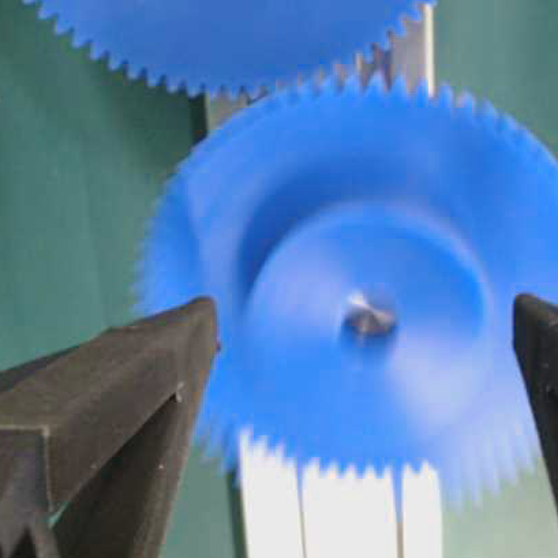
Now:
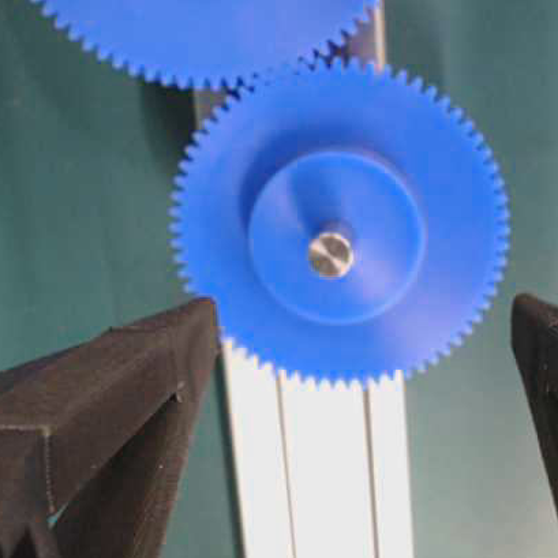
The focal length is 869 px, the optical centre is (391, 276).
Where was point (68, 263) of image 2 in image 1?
[55, 287]
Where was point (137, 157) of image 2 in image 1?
[135, 168]
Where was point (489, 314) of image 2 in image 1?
hidden
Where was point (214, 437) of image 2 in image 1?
[221, 483]
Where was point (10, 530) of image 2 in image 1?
on the gripper
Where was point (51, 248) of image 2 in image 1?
[35, 270]
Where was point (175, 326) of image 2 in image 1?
on the gripper
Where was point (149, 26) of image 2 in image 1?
[152, 21]
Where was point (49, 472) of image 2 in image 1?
on the gripper
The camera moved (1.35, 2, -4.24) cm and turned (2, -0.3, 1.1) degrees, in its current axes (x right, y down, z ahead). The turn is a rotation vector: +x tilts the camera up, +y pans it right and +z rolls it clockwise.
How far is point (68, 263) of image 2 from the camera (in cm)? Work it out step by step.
In image 1: (55, 287)
Lens distortion: small
Without the rotation = (55, 287) rotated by (-2, 0.3, -1.1) degrees = (60, 324)
Disparity in y = 324 - 263 = 61 px
Pixels from centre = 324 - 276 = 48 px
Depth = (focal length × move down - pixels from centre × move ahead) / disparity = (869 × 2 - 48 × (-4.24)) / 61 = (1738 - (-203.52)) / 61 = 1941.52 / 61 = 31.8 cm
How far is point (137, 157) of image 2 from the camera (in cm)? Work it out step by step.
In image 1: (135, 168)
Lens distortion: small
Without the rotation = (135, 168) rotated by (-2, 0.3, -1.1) degrees = (139, 204)
Disparity in y = 204 - 157 = 47 px
Pixels from centre = 204 - 276 = -72 px
Depth = (focal length × move down - pixels from centre × move ahead) / disparity = (869 × 2 - (-72) × (-4.24)) / 47 = (1738 - 305.28) / 47 = 1432.72 / 47 = 30.5 cm
